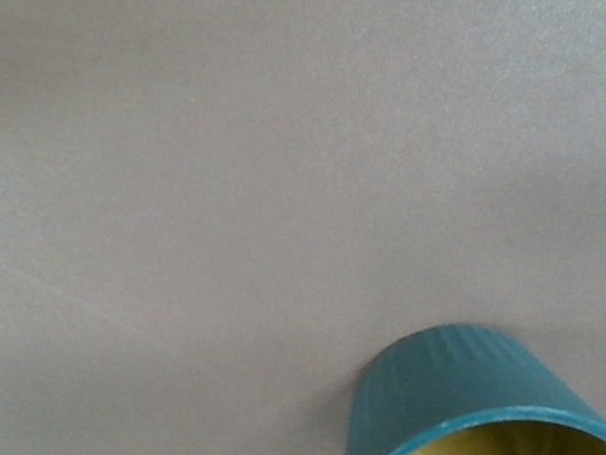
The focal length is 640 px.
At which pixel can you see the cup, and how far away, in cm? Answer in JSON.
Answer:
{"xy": [472, 382], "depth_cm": 16.3}

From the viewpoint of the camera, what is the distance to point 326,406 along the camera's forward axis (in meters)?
0.23

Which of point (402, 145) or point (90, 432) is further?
point (90, 432)

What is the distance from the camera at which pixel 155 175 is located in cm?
23.1

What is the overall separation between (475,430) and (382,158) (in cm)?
10.2

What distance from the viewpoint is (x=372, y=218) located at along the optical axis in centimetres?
22.3

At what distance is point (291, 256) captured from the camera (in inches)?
8.96

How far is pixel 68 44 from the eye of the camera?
23.1 cm

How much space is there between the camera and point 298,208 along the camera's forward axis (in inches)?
8.90

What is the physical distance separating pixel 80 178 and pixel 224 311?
68 millimetres

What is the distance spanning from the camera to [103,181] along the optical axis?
23.3 cm

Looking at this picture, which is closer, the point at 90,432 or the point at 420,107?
the point at 420,107

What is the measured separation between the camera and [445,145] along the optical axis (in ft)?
0.72

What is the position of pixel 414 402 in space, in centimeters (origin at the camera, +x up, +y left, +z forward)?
(-4.6, -2.9, 16.3)

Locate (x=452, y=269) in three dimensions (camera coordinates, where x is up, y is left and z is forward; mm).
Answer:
(-15, -52, 221)

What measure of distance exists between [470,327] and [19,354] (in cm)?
16.3

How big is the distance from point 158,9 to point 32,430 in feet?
0.52
